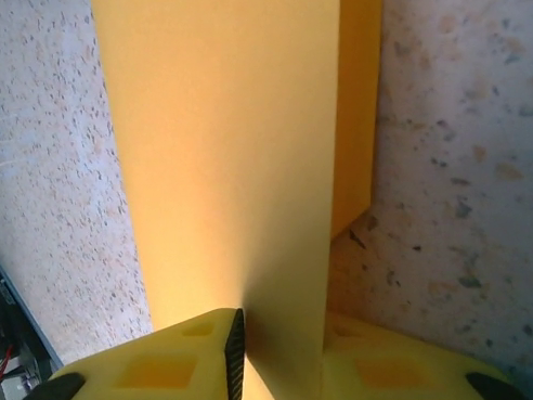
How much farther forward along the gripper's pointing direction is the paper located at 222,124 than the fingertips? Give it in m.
Around 0.014 m.
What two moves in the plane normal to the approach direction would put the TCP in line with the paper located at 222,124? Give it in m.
Left: 0.010 m / up: 0.042 m.
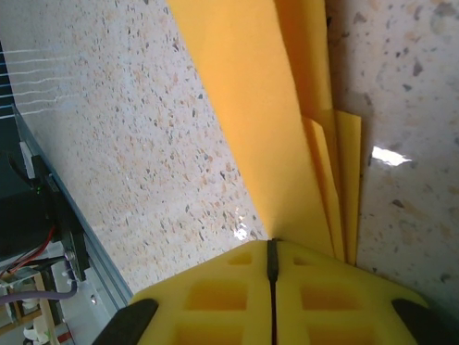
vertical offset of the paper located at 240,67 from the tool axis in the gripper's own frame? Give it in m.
Up: 0.049 m.
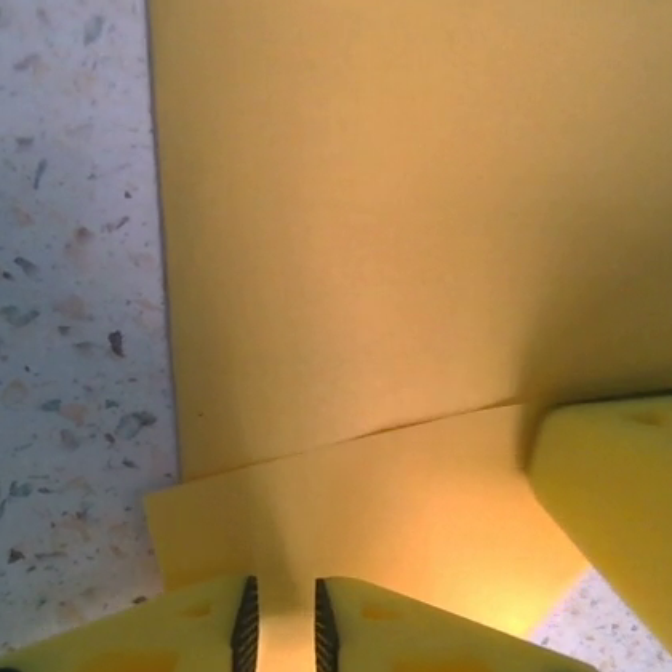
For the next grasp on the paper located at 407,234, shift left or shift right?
Right.
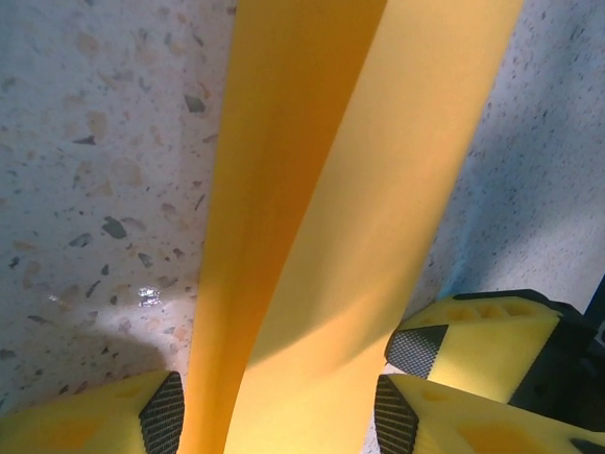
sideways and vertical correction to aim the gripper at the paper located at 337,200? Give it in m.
Right: 0.013 m / up: 0.038 m.
